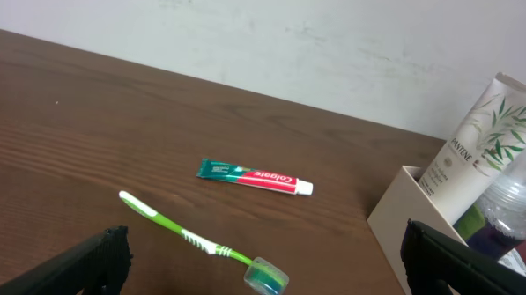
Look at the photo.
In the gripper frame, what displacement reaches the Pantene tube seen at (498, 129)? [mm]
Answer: Right by 200 mm, down by 26 mm and forward by 146 mm
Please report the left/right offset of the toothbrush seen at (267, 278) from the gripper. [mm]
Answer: Right by 7 mm
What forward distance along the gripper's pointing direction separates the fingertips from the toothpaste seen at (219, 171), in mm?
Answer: 235 mm
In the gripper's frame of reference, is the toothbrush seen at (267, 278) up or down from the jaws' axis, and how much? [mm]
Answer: Down by 151 mm
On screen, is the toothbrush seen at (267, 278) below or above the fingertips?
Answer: Below
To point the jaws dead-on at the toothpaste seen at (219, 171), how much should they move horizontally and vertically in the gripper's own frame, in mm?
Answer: Left by 51 mm and down by 126 mm
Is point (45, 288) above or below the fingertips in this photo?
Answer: Below
